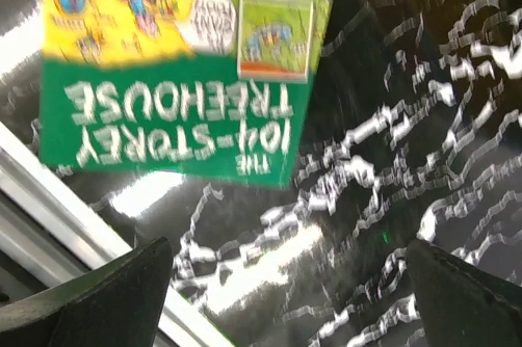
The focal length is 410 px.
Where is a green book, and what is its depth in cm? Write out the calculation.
Position in the image: (187, 55)
Endpoints: (41, 60), (317, 64)
Span in the image = √((317 − 41)² + (64 − 60)²) = 276 px
Physical span ≈ 13.1 cm
Depth = focal length × physical span ÷ span in the image = 410 × 13.1 ÷ 276 = 19.5 cm
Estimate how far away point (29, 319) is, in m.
0.073
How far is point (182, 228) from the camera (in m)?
0.257
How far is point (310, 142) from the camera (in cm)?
26.1
